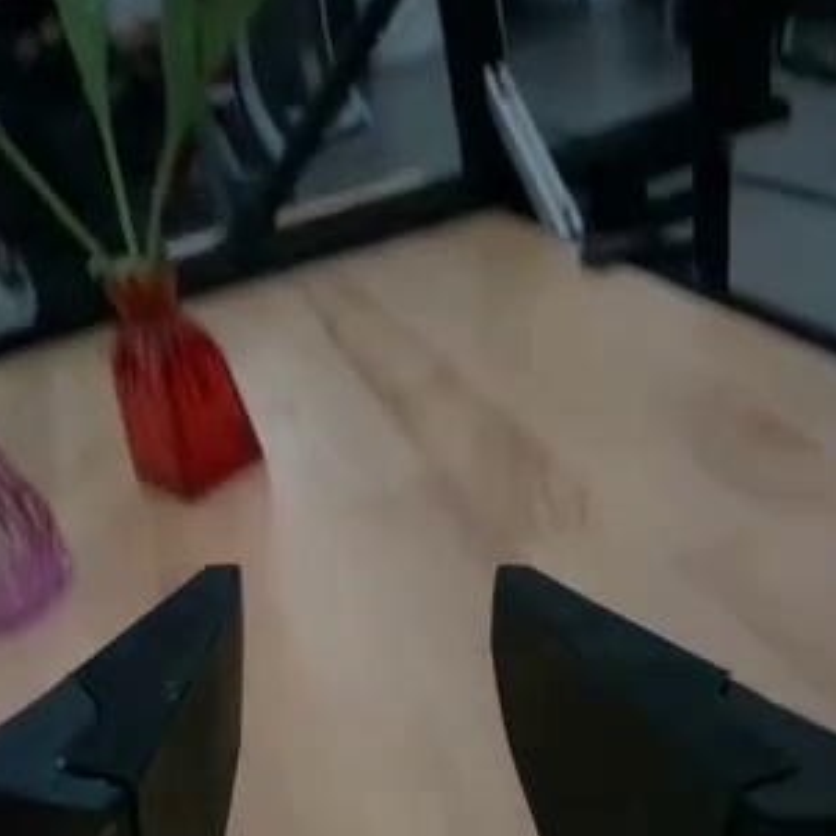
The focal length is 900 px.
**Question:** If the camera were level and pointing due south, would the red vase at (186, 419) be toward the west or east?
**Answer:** east

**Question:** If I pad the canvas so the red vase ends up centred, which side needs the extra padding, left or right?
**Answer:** left

